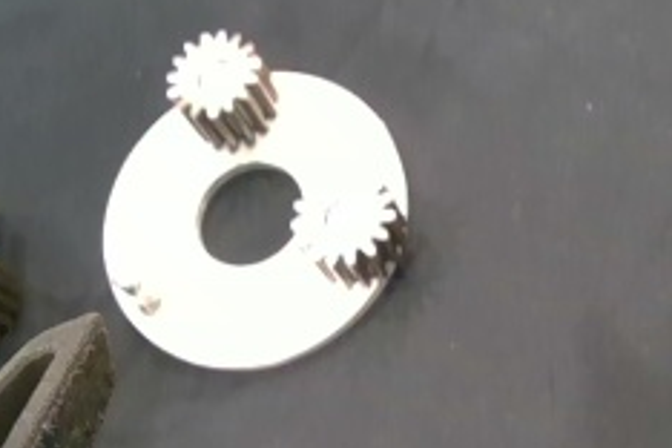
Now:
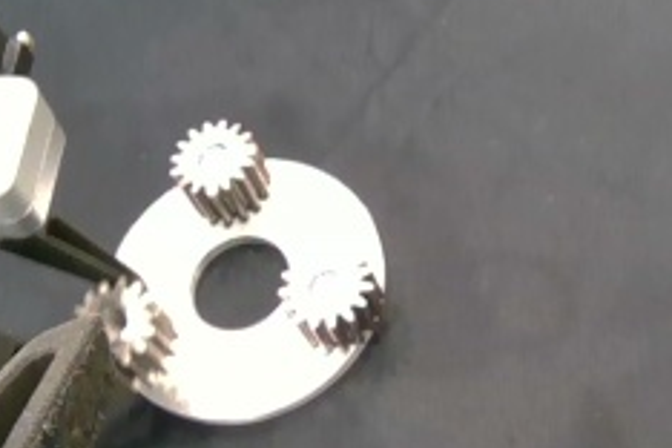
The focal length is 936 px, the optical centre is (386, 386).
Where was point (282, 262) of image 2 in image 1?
[295, 190]
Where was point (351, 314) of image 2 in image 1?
[372, 247]
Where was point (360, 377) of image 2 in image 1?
[384, 314]
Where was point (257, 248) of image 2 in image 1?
[266, 174]
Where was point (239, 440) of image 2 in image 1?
[257, 386]
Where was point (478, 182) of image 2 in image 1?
[507, 90]
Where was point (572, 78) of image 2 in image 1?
out of view
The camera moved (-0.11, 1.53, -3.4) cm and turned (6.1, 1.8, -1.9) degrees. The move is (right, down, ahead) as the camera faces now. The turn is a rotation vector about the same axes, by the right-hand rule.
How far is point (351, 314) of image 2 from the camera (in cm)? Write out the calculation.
Match in image 1: (372, 247)
Lens distortion: small
With the camera's turn undone = (372, 247) rotated by (-6.1, -1.8, 1.9) degrees = (346, 347)
Disparity in y = 347 - 314 = 33 px
Pixels from centre = 347 - 386 = -39 px
Depth = (focal length * move down - pixels from centre * move ahead) / disparity = (936 * 1.53 - (-39) * (-3.4)) / 33 = (1432.08 - 132.6) / 33 = 1299.48 / 33 = 39.4 cm
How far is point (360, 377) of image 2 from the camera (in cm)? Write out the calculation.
Match in image 1: (384, 314)
Lens distortion: small
With the camera's turn undone = (384, 314) rotated by (-6.1, -1.8, 1.9) degrees = (355, 413)
Disparity in y = 413 - 377 = 36 px
Pixels from centre = 413 - 386 = 27 px
Depth = (focal length * move down - pixels from centre * move ahead) / disparity = (936 * 1.53 - 27 * (-3.4)) / 36 = (1432.08 - (-91.8)) / 36 = 1523.88 / 36 = 42.3 cm
